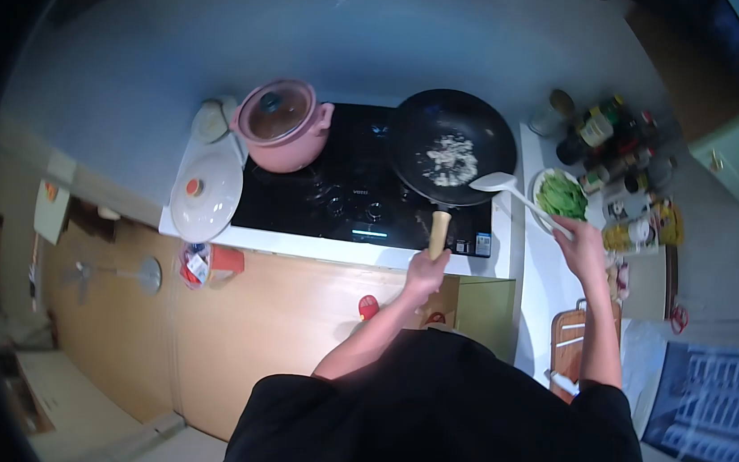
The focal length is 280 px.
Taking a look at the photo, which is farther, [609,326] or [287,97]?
[287,97]

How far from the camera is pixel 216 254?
1.20 meters

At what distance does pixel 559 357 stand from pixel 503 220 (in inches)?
16.95

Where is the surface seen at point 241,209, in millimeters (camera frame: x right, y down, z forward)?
(-381, -64, 761)

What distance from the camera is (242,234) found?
0.77m

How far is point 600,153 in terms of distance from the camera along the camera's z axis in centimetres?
61.5

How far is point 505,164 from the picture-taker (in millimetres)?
588

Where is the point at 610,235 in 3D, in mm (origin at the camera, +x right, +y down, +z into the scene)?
(753, 5, 625)

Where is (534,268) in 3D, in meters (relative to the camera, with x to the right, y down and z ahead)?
(0.434, 0.098, 0.636)

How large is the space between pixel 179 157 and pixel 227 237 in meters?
0.36

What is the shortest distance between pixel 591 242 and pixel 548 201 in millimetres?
335

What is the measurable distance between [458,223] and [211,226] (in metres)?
0.74

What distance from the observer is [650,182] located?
528mm

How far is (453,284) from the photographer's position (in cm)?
138.5

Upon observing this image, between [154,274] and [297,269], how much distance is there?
3.492 feet

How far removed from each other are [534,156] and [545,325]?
492 millimetres

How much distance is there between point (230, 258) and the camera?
4.317 ft

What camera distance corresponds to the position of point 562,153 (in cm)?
67.4

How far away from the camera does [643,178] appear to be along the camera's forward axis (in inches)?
21.88
